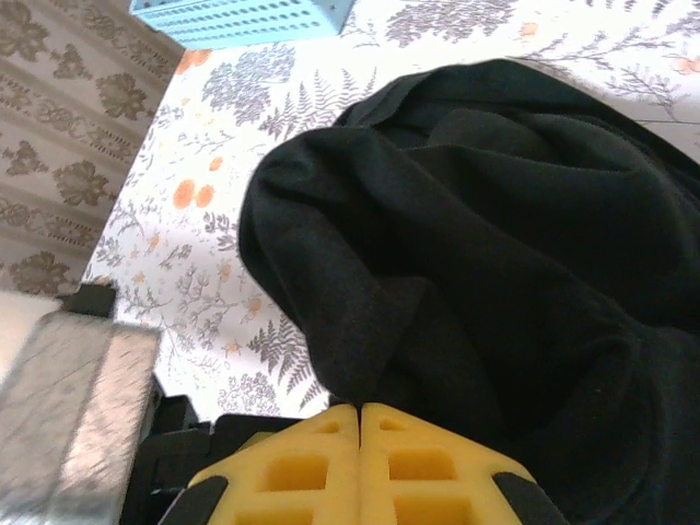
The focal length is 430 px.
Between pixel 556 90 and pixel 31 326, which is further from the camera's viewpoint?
pixel 556 90

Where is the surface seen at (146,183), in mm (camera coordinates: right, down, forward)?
(-269, -102, 551)

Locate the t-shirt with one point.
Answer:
[492, 219]

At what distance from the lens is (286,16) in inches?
16.64

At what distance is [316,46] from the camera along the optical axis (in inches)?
17.49

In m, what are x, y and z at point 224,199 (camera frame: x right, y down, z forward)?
(-0.137, -0.067, 0.455)

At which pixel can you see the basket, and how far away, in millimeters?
(235,16), 451 millimeters

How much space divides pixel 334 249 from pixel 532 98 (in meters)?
0.229

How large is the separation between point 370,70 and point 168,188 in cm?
28.4

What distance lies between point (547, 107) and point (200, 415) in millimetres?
376

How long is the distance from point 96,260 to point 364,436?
1.960 ft

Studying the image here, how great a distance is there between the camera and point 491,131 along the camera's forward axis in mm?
230

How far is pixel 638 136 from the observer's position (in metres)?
0.242

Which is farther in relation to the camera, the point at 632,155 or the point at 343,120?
the point at 343,120

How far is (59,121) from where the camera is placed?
0.571 m

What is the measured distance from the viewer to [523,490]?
5.9 centimetres

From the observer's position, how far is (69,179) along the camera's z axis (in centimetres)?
59.8

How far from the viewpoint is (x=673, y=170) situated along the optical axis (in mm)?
229
